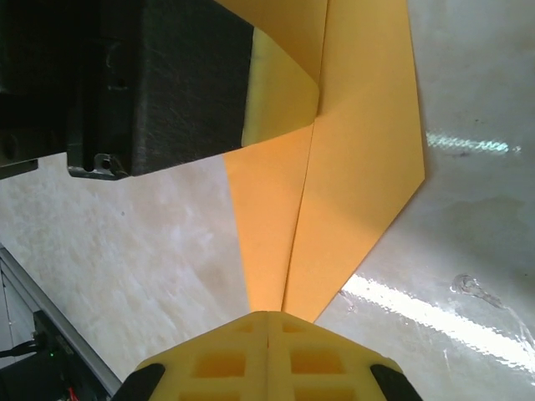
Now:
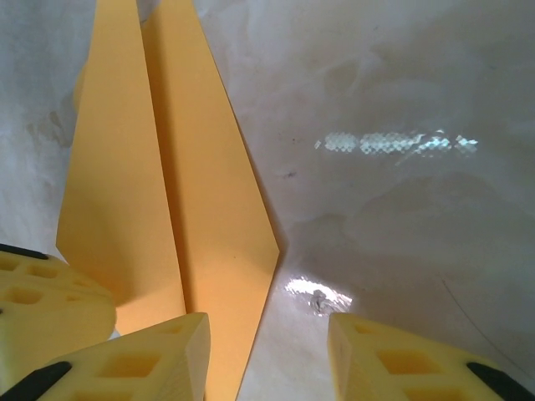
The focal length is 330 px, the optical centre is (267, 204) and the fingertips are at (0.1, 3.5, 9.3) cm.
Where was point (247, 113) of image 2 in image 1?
[425, 86]
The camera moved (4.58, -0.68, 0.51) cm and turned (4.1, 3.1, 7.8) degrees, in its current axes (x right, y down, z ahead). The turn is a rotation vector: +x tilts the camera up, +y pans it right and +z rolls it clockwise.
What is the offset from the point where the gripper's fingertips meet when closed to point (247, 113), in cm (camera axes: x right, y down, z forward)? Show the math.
Same point in image 1: (425, 86)
Lens distortion: small
With the camera's turn undone = (425, 86) rotated by (-4.1, -3.1, -7.8) degrees = (385, 96)
Disparity in x = 385 − 247 = 138 px
Pixels from centre = 385 − 267 = 118 px
Depth = (focal length × move right − pixels from centre × move ahead) / disparity = (330 × 4.58 − 118 × 0.51) / 138 = (1511.4 − 60.18) / 138 = 1451.22 / 138 = 10.5 cm
Right of the camera = (x − centre x) × depth / focal length = (247 − 267) × 10.5 / 330 = -0.6 cm
Down from the camera = (y − centre y) × depth / focal length = (113 − 204) × 10.5 / 330 = -2.9 cm
From the fingertips = (right, down, depth) − fingertips = (-0.6, -2.9, 10.5) − (0.1, 3.5, 9.3) = (-0.7, -6.4, 1.2) cm
Is that point where the fingertips would close? no
